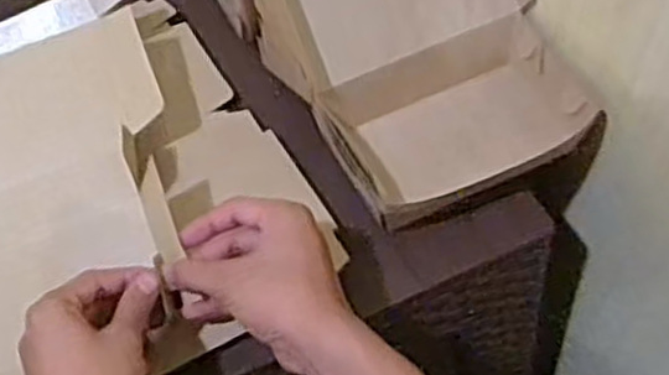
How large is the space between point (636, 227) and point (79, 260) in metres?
0.423

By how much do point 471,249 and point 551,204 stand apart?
0.156m

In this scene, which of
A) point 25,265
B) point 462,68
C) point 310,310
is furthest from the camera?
point 462,68

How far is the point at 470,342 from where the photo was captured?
717mm

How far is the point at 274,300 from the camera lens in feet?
1.799

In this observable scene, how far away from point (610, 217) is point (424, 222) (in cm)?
17.2

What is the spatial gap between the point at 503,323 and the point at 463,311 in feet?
0.128

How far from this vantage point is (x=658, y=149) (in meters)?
0.655

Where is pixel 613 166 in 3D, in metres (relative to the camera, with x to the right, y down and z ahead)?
(0.216, -0.017, 0.718)

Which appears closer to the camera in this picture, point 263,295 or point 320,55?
point 263,295

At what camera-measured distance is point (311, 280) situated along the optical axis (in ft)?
1.794

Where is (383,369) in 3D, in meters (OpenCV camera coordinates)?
(0.027, 0.102, 0.515)

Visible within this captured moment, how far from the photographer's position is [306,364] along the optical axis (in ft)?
1.762

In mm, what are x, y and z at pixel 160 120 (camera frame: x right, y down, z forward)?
(-140, -54, 724)

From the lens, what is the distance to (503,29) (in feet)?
2.408

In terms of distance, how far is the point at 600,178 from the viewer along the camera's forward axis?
2.436 feet

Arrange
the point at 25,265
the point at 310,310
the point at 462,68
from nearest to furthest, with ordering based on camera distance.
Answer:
the point at 310,310
the point at 25,265
the point at 462,68

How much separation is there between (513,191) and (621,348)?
21.8 cm

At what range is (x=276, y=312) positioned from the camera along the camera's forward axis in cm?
54.4

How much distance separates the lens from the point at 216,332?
622 mm

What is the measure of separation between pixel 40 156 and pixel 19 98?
2.05 inches

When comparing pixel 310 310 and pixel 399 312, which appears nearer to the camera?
pixel 310 310

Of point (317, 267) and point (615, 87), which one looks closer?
point (317, 267)
